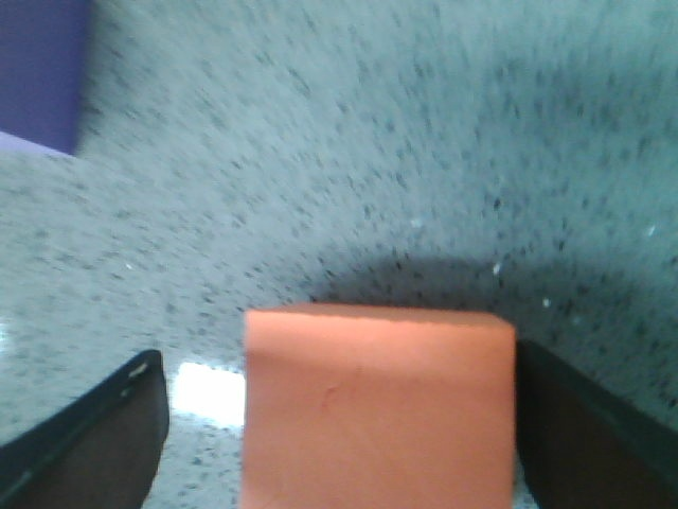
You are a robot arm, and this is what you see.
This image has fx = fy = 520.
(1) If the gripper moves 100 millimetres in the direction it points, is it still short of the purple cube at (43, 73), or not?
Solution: No
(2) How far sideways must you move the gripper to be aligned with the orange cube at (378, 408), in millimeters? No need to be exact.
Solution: Compared with the fingertips, the orange cube at (378, 408) sits off to the side by 6 millimetres to the right.
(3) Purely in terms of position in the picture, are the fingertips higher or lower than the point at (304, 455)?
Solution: In the picture, the fingertips appear higher than the point at (304, 455).
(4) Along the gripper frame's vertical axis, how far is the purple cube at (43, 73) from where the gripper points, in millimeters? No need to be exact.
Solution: On the wrist cam picture, the purple cube at (43, 73) is away from where the fingers aim, vertically, by 62 millimetres up.
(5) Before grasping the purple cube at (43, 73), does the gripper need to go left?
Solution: Yes
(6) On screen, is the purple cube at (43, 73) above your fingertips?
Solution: Yes.
